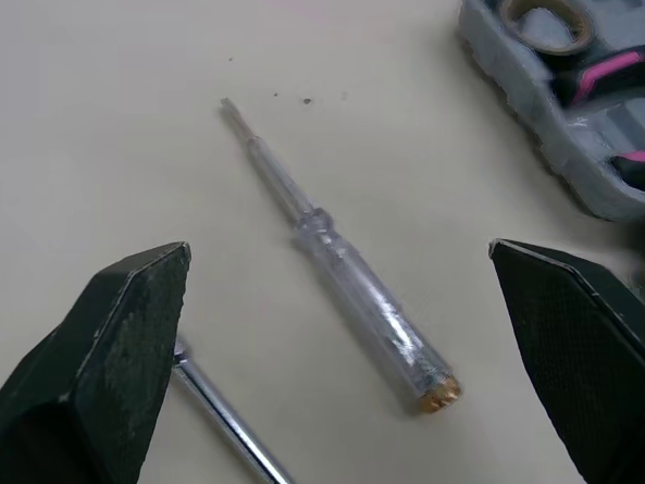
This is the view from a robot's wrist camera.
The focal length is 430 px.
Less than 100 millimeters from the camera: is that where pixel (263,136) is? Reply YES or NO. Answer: NO
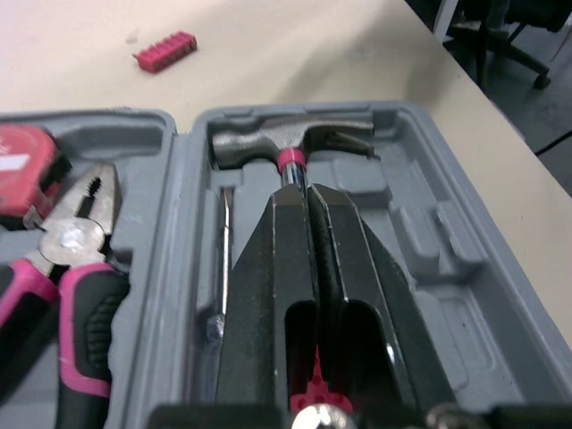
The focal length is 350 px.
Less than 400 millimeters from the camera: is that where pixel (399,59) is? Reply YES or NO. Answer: YES
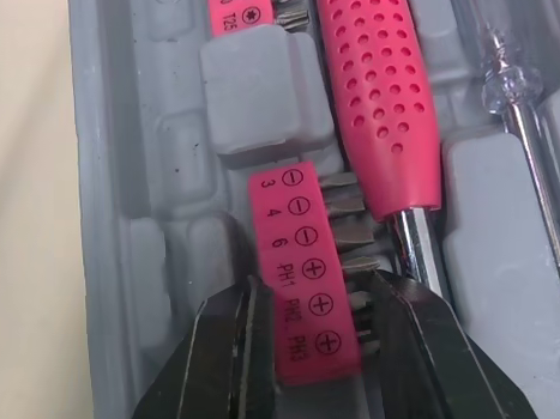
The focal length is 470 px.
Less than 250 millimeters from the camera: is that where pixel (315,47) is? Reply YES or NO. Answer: YES
